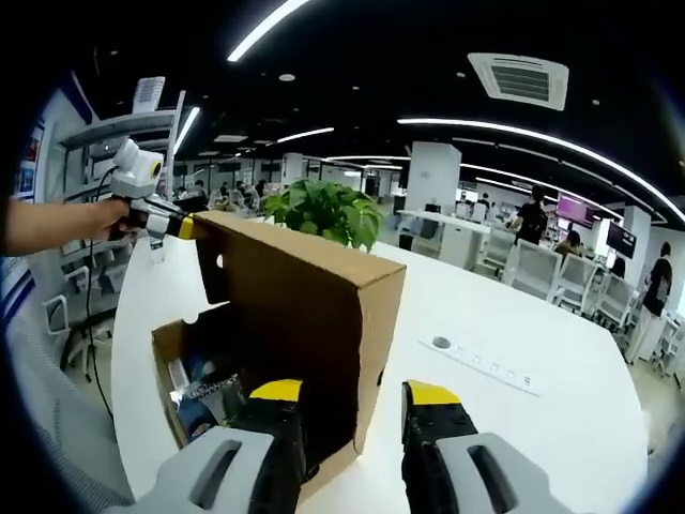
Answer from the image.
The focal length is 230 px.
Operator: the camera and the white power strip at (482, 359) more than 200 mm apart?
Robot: yes
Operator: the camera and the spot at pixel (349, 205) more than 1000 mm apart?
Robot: no
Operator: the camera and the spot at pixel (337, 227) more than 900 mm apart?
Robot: no
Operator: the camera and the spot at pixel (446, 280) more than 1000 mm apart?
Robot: no
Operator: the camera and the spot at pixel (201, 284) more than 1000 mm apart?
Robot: no
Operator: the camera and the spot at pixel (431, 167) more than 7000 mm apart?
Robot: no
